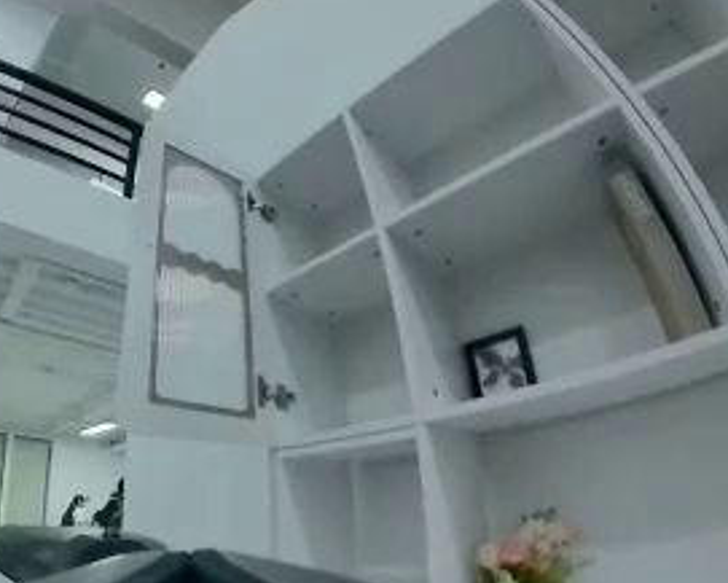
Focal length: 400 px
Under 41 cm from the camera, the spot at (261,208)? True or false?
=> False.
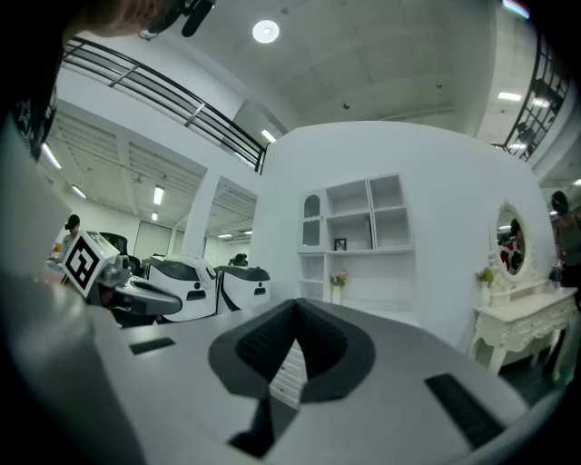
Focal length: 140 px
Under 110 cm from the camera, the spot at (283,281)? True or false?
=> False.
